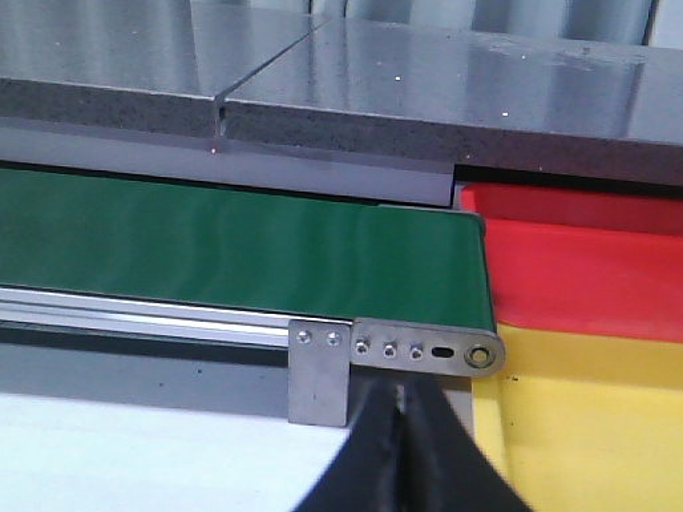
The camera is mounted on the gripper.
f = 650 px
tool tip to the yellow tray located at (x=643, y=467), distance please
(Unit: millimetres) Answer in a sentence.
Distance is 282 mm.
